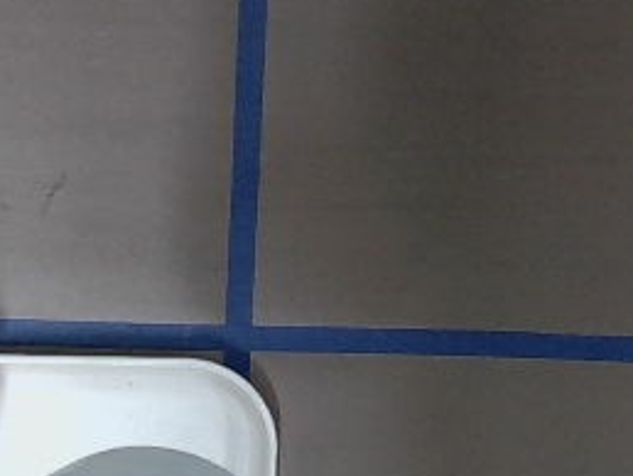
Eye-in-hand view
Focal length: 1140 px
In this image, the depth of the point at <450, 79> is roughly 43.5cm.
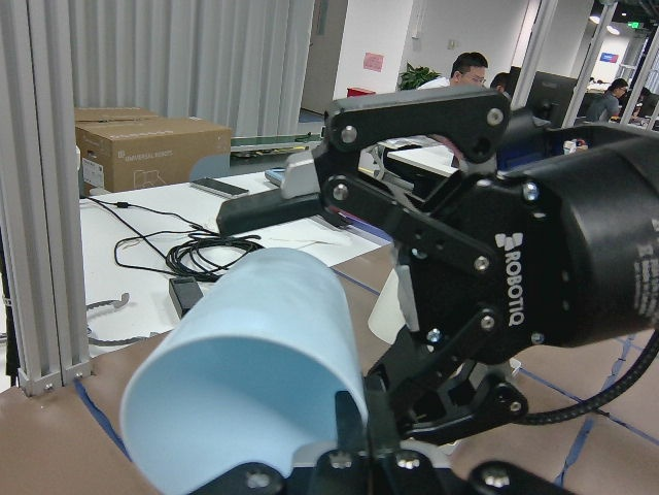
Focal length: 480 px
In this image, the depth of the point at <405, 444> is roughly 12.6cm.
